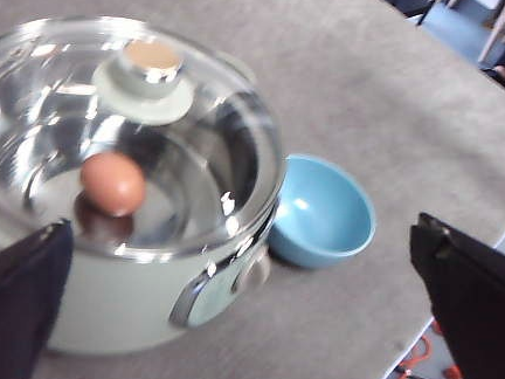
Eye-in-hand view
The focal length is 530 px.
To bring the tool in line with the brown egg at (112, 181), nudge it left.
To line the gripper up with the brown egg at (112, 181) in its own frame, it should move 101 mm left and 113 mm down.
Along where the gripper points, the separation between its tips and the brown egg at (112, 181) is 255 mm.
